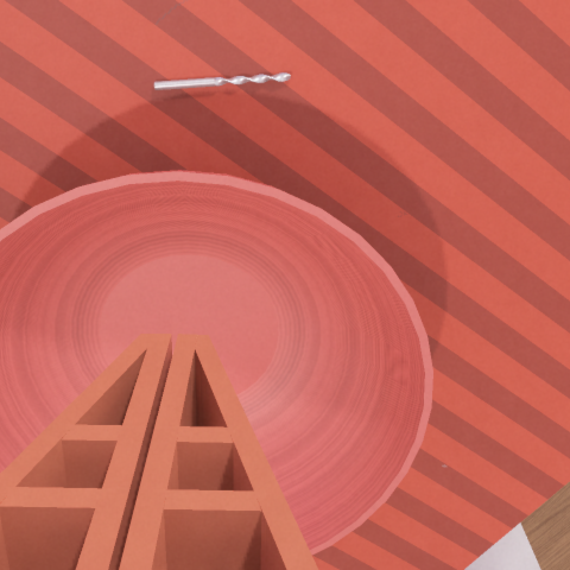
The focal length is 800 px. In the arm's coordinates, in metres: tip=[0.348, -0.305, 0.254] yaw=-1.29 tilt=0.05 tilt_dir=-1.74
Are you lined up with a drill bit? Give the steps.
Drill bit: at (217, 81)
Spot straight below the gripper: (205, 62)
Gap right in the image ≈ 0.004 m
Gap up in the image ≈ -0.006 m
Image right, in the arm's axes = (cos(yaw), sin(yaw)) = (cos(-1.29), sin(-1.29)) = (0.277, -0.961)
Image up, in the arm's axes = (-sin(yaw), cos(yaw)) = (0.961, 0.277)
Move = gap right × image right + gap up × image up = 0.004 × (0.277, -0.961) + (-0.006) × (0.961, 0.277) = (-0.005, -0.006) m
Target = tip + move = (0.348, -0.305) + (-0.005, -0.006) = (0.343, -0.311) m
Distance to move = √((-0.005)² + (-0.006)²) = 0.008 m
Lined up (within 0.02 m)? 0.008 < 0.02, so yes
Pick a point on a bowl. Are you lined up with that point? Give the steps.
Bowl: at (200, 271)
Spot straight below the gripper: (205, 62)
Gap right in the image ≈ -0.004 m
Gap up in the image ≈ -0.082 m
Image right, in the arm's axes = (cos(yaw), sin(yaw)) = (cos(-1.29), sin(-1.29)) = (0.277, -0.961)
Image up, in the arm's axes = (-sin(yaw), cos(yaw)) = (0.961, 0.277)
Move = gap right × image right + gap up × image up = -0.004 × (0.277, -0.961) + (-0.082) × (0.961, 0.277) = (-0.080, -0.019) m
Target = tip + move = (0.348, -0.305) + (-0.080, -0.019) = (0.268, -0.324) m
Distance to move = √((-0.080)² + (-0.019)²) = 0.082 m
Lined up (within 0.02 m)? 0.082 ≥ 0.02, so no
